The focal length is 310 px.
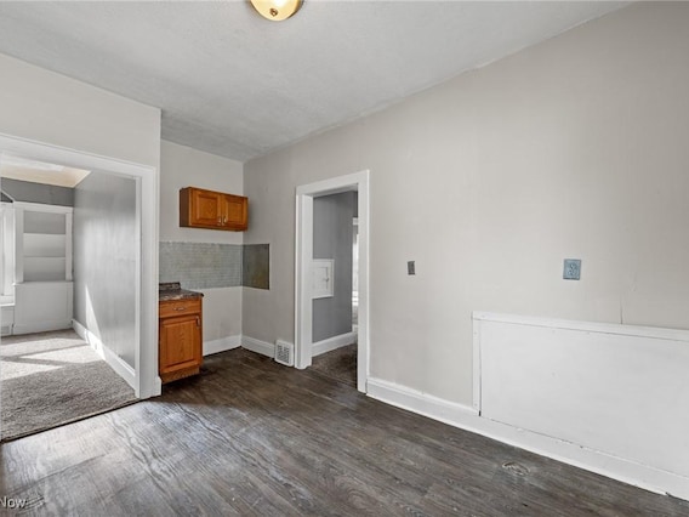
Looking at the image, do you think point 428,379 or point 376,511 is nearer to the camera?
point 376,511

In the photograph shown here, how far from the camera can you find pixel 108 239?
379 centimetres

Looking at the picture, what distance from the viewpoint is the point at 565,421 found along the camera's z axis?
1.97 m

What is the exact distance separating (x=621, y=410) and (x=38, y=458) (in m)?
3.67

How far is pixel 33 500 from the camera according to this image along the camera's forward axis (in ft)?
5.47

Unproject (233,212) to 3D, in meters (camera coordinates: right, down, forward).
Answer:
(-1.50, -0.62, 4.17)

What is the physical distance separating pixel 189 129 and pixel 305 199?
1.49 metres

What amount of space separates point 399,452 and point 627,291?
1.73 m

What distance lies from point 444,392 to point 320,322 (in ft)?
6.72

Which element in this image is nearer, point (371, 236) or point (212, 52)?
point (212, 52)

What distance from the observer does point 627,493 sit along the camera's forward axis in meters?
1.69

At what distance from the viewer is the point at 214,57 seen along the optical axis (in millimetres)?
2224

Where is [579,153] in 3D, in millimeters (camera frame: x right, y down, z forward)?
(1485, -664, 1925)

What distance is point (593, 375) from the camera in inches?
73.9

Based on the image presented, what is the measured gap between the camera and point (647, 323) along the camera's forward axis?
5.66 ft

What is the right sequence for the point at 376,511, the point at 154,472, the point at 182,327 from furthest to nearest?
1. the point at 182,327
2. the point at 154,472
3. the point at 376,511

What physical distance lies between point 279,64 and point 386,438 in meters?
2.89

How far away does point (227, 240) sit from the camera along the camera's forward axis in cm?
444

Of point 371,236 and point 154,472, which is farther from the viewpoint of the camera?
point 371,236

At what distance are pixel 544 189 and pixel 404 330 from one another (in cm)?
154

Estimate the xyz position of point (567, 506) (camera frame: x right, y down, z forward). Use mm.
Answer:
(1181, 1316, 1616)

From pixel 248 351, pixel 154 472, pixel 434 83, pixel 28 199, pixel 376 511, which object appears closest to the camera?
pixel 376 511

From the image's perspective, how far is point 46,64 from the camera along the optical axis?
7.62ft
